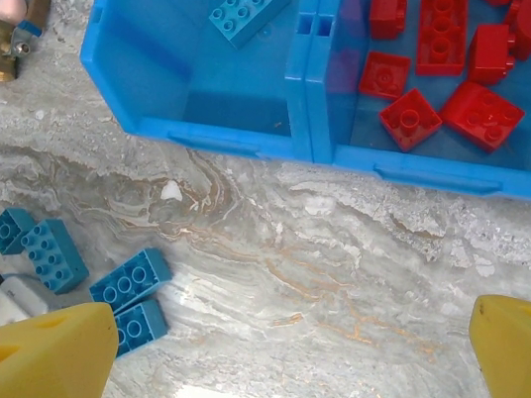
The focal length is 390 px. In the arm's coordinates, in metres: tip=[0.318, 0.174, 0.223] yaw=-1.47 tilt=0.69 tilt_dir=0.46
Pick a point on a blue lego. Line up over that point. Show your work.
Blue lego: at (249, 3)
Going straight down, the gripper lands at: (368, 269)
Offset right in the image ≈ -0.083 m
Offset up in the image ≈ 0.219 m
Image right, in the arm's axes = (cos(yaw), sin(yaw)) = (cos(-1.47), sin(-1.47)) = (0.101, -0.995)
Image up, in the arm's axes = (-sin(yaw), cos(yaw)) = (0.995, 0.101)
Move = offset right × image right + offset up × image up = -0.083 × (0.101, -0.995) + 0.219 × (0.995, 0.101) = (0.210, 0.105) m
Target = tip + move = (0.318, 0.174) + (0.210, 0.105) = (0.528, 0.279) m
Distance to move = √(0.210² + 0.105²) = 0.235 m
Lined up before the move (within 0.02 m)? 0.235 ≥ 0.02, so no
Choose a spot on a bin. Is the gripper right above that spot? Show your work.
Bin: at (219, 137)
Going straight down, the gripper lands at: (368, 269)
Offset right in the image ≈ -0.093 m
Offset up in the image ≈ 0.095 m
Image right, in the arm's axes = (cos(yaw), sin(yaw)) = (cos(-1.47), sin(-1.47)) = (0.101, -0.995)
Image up, in the arm's axes = (-sin(yaw), cos(yaw)) = (0.995, 0.101)
Move = offset right × image right + offset up × image up = -0.093 × (0.101, -0.995) + 0.095 × (0.995, 0.101) = (0.085, 0.102) m
Target = tip + move = (0.318, 0.174) + (0.085, 0.102) = (0.403, 0.276) m
Distance to move = √(0.085² + 0.102²) = 0.133 m
Lined up (within 0.02 m)? 0.133 ≥ 0.02, so no
